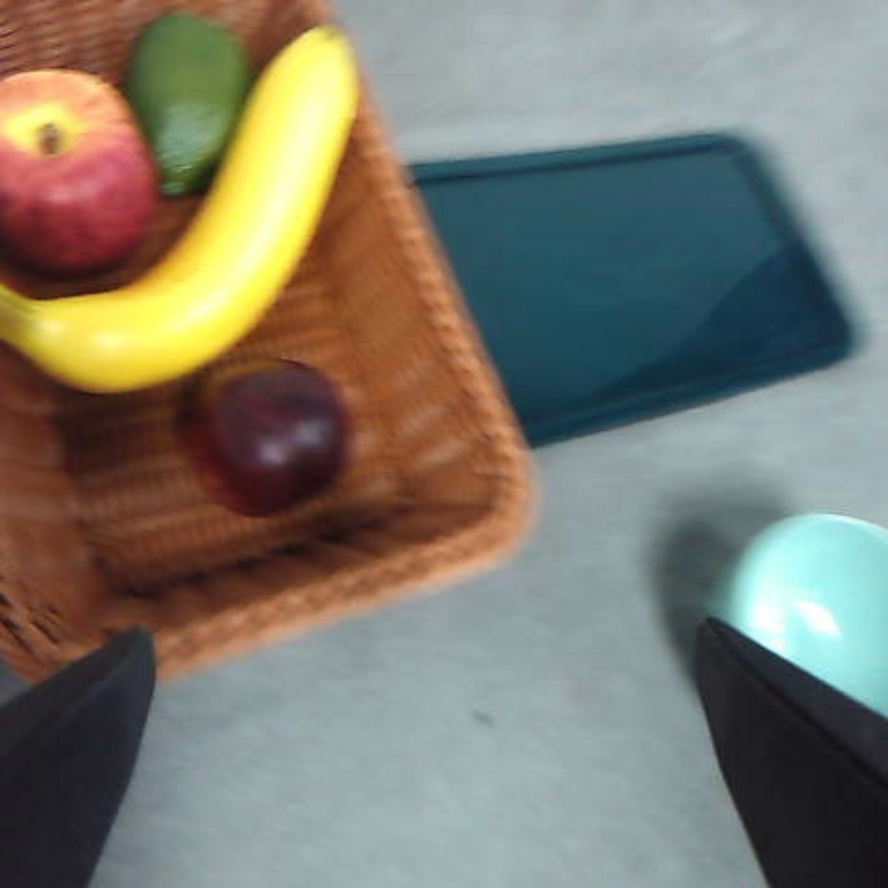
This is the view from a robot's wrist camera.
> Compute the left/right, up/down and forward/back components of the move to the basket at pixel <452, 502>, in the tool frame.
right 0.9 centimeters, down 7.1 centimeters and forward 20.7 centimeters
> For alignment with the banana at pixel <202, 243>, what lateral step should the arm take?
left 9.1 centimeters
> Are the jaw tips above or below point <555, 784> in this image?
above
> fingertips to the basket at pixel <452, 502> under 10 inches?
yes
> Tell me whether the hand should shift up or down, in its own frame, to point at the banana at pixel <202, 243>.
up
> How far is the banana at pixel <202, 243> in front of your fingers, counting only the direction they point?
roughly 23.6 centimeters
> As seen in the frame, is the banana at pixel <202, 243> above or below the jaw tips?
above
